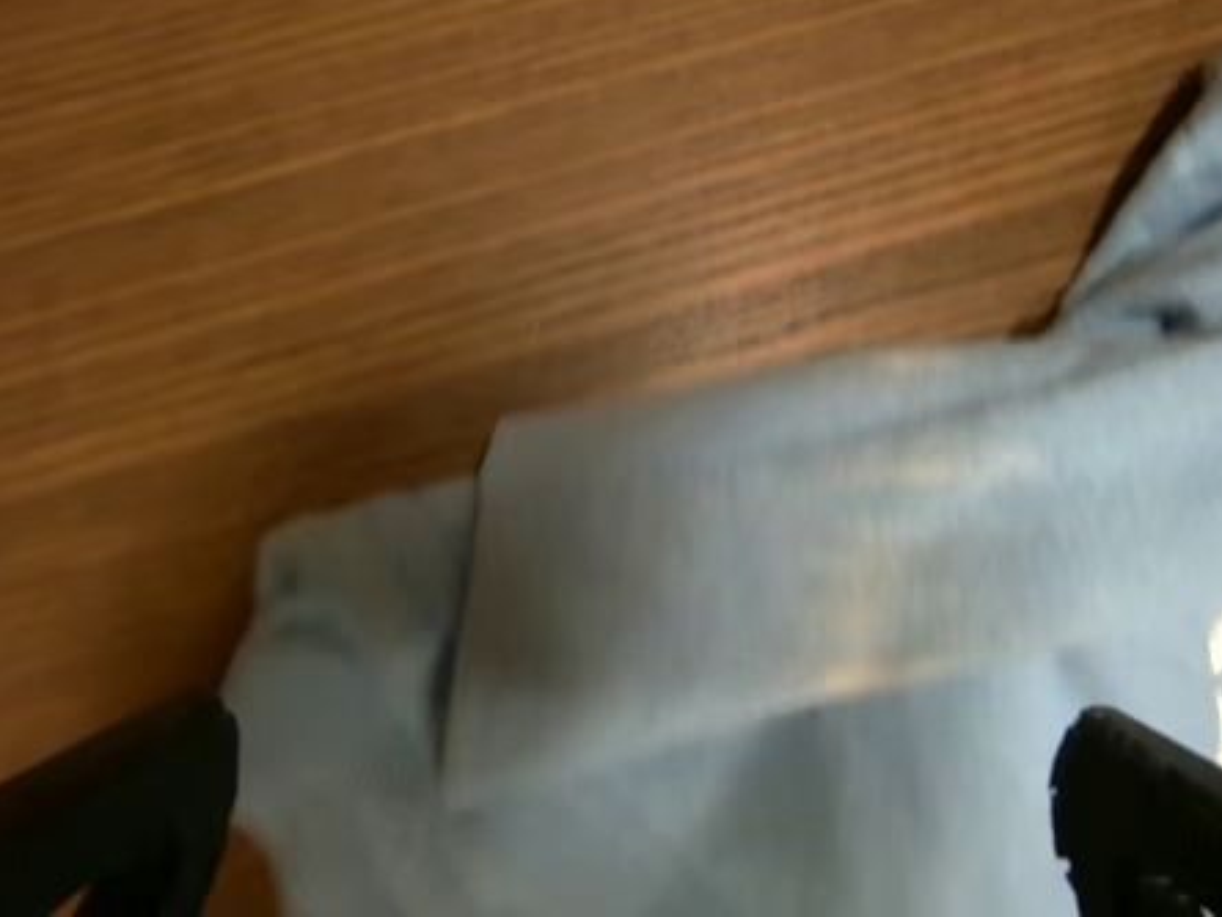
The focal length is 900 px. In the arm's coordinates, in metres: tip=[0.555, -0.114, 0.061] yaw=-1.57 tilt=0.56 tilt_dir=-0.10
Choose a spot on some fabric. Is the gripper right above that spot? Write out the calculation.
Fabric: at (670, 673)
Spot straight below the gripper: (626, 672)
Gap right in the picture ≈ 0.007 m
Gap up in the picture ≈ 0.000 m
Picture right, in the arm's axes = (cos(yaw), sin(yaw)) = (cos(-1.57), sin(-1.57)) = (0.001, -1.000)
Picture up, in the arm's axes = (-sin(yaw), cos(yaw)) = (1.000, 0.001)
Move = gap right · picture right + gap up · picture up = 0.007 · (0.001, -1.000) + 0.000 · (1.000, 0.001) = (0.000, -0.007) m
New position = tip + move = (0.555, -0.114) + (0.000, -0.007) = (0.555, -0.121) m
Distance to move = √(0.000² + (-0.007)²) = 0.007 m
Lined up (within 0.02 m)? 0.007 < 0.02, so yes
